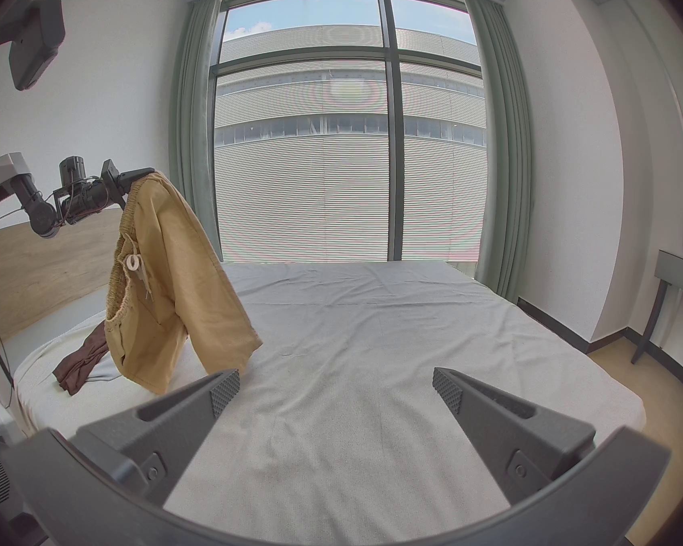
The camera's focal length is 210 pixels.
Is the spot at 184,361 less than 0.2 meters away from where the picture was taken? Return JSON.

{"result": false}

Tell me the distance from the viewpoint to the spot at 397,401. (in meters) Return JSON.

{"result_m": 0.38}

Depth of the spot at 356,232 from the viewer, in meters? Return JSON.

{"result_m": 1.57}

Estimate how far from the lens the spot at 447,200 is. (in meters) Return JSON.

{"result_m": 1.41}

